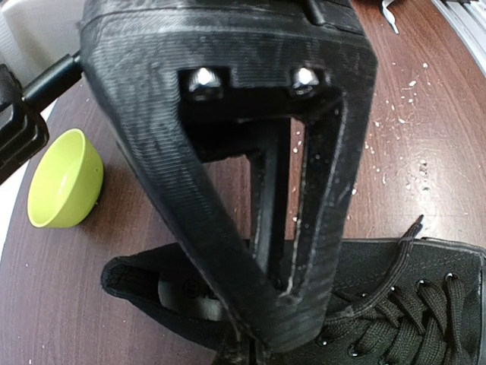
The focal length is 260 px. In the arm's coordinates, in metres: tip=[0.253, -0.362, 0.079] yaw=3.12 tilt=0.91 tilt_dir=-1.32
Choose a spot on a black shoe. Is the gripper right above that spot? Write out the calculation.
Black shoe: pixel (405, 306)
Where the gripper would land: (286, 315)
Offset right in the image ≈ 0.066 m
Offset up in the image ≈ 0.000 m
Image right, in the arm's axes = (cos(yaw), sin(yaw)) = (cos(3.12), sin(3.12)) = (-1.000, 0.022)
Image up, in the arm's axes = (-sin(yaw), cos(yaw)) = (-0.022, -1.000)
Move = offset right · image right + offset up · image up = 0.066 · (-1.000, 0.022) + 0.000 · (-0.022, -1.000) = (-0.066, 0.001) m
Goal = tip + move = (0.253, -0.362) + (-0.066, 0.001) = (0.187, -0.361) m
Distance to move = √((-0.066)² + 0.001²) = 0.066 m
Lined up (within 0.02 m)? 0.066 ≥ 0.02, so no
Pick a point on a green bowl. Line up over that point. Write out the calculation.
Green bowl: pixel (63, 165)
Where the gripper would land: (286, 315)
Offset right in the image ≈ -0.257 m
Offset up in the image ≈ 0.143 m
Image right, in the arm's axes = (cos(yaw), sin(yaw)) = (cos(3.12), sin(3.12)) = (-1.000, 0.022)
Image up, in the arm's axes = (-sin(yaw), cos(yaw)) = (-0.022, -1.000)
Move = offset right · image right + offset up · image up = -0.257 · (-1.000, 0.022) + 0.143 · (-0.022, -1.000) = (0.254, -0.149) m
Goal = tip + move = (0.253, -0.362) + (0.254, -0.149) = (0.507, -0.511) m
Distance to move = √(0.254² + (-0.149)²) = 0.294 m
Lined up already (within 0.02 m)? 0.294 ≥ 0.02, so no
